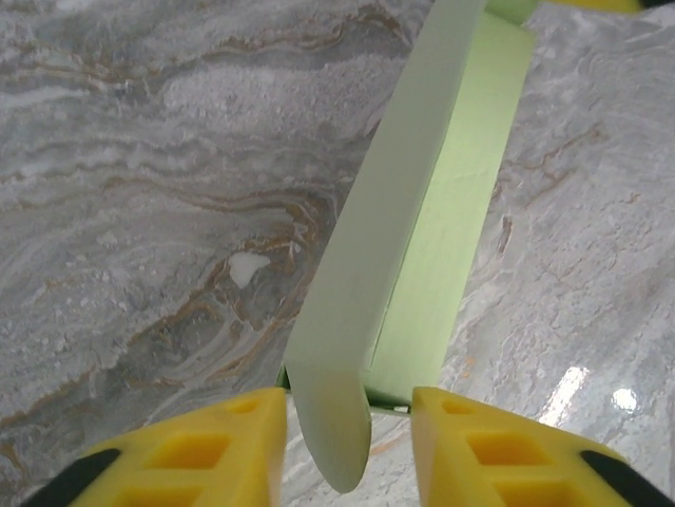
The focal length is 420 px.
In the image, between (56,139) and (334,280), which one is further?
(56,139)

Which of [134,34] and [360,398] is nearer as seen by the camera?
[360,398]

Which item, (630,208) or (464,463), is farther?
(630,208)

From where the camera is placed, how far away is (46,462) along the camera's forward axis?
0.185 m

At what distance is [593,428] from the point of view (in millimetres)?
209

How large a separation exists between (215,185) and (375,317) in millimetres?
174

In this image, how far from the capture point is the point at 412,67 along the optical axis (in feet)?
0.444

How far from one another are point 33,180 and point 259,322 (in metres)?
0.152

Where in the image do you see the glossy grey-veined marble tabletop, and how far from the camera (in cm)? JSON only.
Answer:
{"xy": [575, 382], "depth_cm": 21.6}

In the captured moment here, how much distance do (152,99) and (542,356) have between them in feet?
0.887

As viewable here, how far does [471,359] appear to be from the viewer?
216 millimetres

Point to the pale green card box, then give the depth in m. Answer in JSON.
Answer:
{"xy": [443, 243], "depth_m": 0.123}

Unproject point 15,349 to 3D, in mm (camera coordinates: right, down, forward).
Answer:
(-159, 46, 199)

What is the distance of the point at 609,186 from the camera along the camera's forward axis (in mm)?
258

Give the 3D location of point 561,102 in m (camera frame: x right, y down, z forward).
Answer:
(0.148, -0.102, 0.278)

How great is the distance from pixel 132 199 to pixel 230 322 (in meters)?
0.091

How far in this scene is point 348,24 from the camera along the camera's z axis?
0.285 m

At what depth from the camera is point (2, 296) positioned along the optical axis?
20.6 centimetres

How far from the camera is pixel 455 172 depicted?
13.0cm
